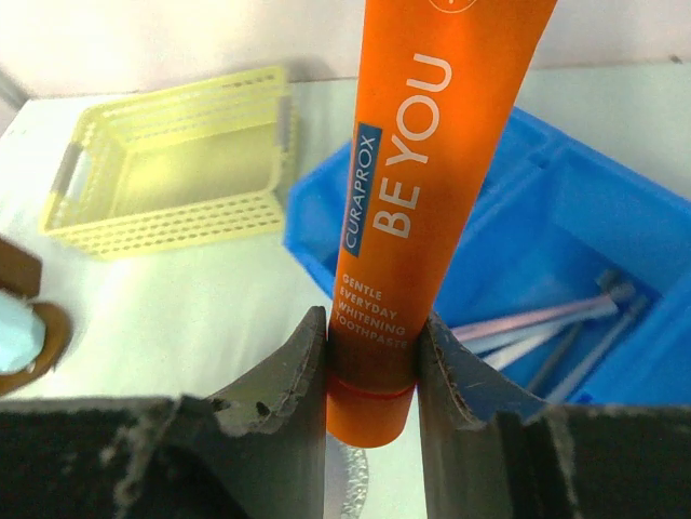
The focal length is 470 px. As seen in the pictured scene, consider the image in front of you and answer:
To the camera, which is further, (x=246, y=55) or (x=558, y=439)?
(x=246, y=55)

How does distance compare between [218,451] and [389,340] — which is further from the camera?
[389,340]

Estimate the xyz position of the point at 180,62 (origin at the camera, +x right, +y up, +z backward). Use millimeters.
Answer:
(-256, 307, -740)

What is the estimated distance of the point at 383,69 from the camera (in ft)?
0.289

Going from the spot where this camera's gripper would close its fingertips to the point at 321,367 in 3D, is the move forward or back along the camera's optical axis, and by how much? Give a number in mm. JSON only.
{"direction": "back", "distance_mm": 47}

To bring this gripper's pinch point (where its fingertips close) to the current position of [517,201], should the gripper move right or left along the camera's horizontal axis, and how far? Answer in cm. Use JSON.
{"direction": "right", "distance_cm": 13.2}

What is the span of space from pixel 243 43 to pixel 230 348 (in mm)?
449

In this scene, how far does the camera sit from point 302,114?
25.60 inches

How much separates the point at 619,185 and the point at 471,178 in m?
0.324

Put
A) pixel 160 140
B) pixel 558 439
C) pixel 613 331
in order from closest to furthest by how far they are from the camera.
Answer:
pixel 558 439
pixel 613 331
pixel 160 140

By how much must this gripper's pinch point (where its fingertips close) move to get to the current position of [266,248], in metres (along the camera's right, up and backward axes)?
(-0.101, 0.031, -0.401)

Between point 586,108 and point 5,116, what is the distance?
96.9 centimetres

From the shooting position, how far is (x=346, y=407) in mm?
71

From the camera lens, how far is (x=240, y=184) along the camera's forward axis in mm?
610

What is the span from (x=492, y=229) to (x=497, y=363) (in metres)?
0.120

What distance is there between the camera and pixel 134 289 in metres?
0.575

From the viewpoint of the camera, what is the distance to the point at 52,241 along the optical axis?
65.9cm

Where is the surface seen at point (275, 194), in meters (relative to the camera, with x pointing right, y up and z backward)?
(-0.074, 0.070, -0.508)

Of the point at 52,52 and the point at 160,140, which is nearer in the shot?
the point at 160,140

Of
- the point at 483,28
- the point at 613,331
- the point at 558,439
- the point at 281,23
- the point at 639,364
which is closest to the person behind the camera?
the point at 558,439

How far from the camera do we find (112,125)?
0.670 meters

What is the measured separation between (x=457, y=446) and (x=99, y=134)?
2.428 ft

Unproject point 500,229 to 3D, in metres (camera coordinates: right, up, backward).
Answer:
(0.131, 0.025, -0.384)

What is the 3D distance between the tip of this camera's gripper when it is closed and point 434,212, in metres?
0.059

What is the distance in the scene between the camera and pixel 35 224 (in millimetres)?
686

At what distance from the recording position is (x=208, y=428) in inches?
1.39

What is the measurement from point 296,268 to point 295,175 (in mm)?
134
